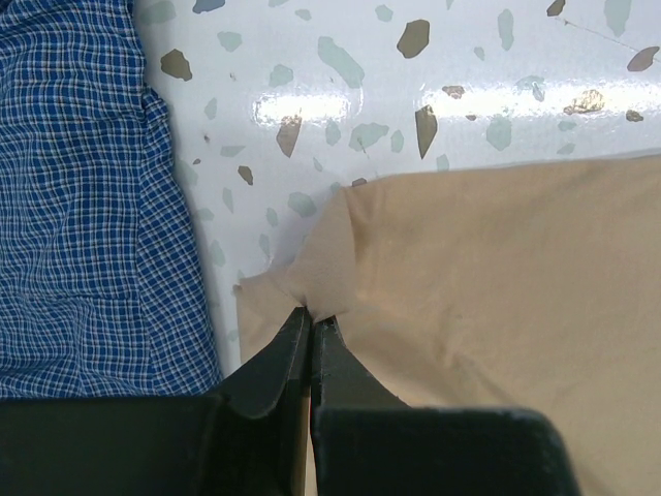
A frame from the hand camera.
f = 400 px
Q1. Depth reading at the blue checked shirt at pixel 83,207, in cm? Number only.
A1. 22.6

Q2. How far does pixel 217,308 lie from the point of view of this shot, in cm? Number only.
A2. 26.4

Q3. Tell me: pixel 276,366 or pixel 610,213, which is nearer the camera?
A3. pixel 276,366

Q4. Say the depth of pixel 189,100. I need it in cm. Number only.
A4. 22.8

